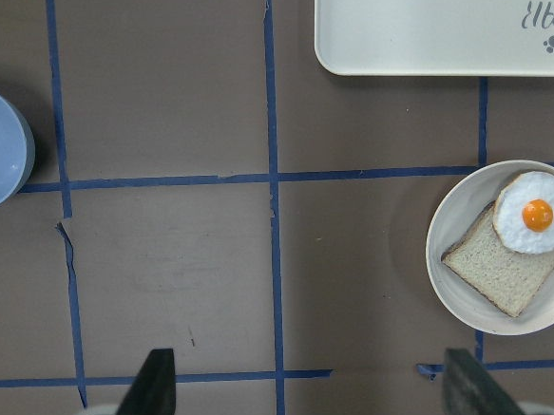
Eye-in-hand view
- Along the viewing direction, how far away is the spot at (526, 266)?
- 19.8 inches.
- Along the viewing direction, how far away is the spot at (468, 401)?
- 5.1 inches.
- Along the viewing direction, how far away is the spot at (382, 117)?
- 19.7 inches.
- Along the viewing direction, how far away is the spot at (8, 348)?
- 20.8 inches.
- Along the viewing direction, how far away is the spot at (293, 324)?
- 20.8 inches.
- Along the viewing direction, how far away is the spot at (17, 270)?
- 20.4 inches.
